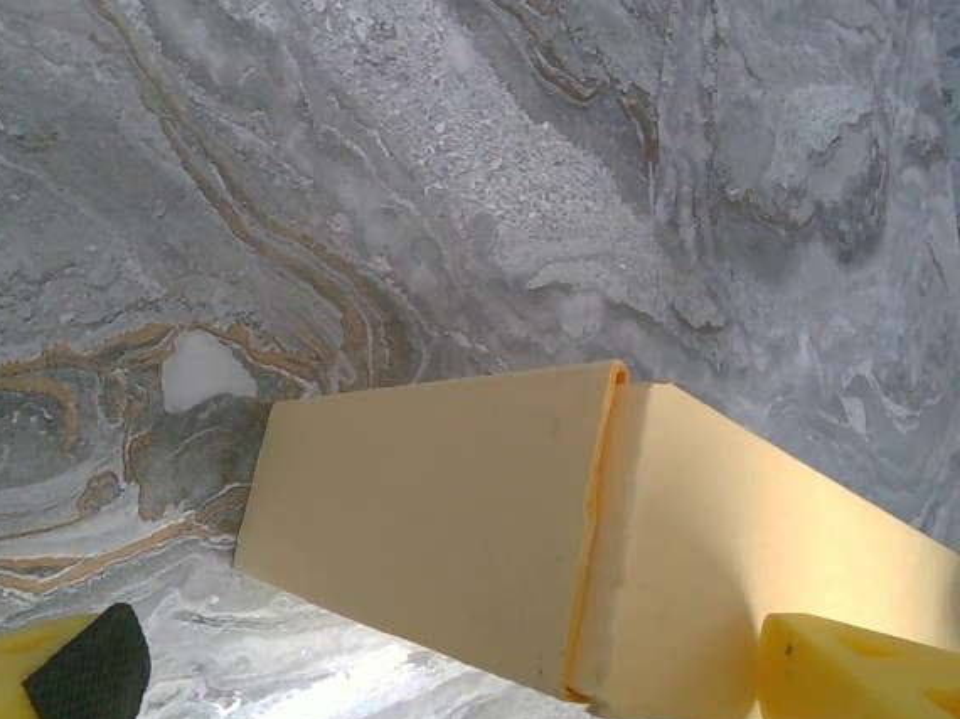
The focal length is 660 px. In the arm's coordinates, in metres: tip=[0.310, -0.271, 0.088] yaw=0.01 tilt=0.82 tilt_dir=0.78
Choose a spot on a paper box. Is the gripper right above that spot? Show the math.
Paper box: at (556, 524)
Where the gripper would land: (438, 653)
Gap right in the image ≈ 0.003 m
Gap up in the image ≈ 0.020 m
Image right, in the arm's axes = (cos(yaw), sin(yaw)) = (cos(0.01), sin(0.01)) = (1.000, 0.010)
Image up, in the arm's axes = (-sin(yaw), cos(yaw)) = (-0.010, 1.000)
Move = gap right × image right + gap up × image up = 0.003 × (1.000, 0.010) + 0.020 × (-0.010, 1.000) = (0.003, 0.020) m
Target = tip + move = (0.310, -0.271) + (0.003, 0.020) = (0.313, -0.251) m
Distance to move = √(0.003² + 0.020²) = 0.02022 m
Lined up (within 0.02 m)? 0.02022 ≥ 0.02, so no
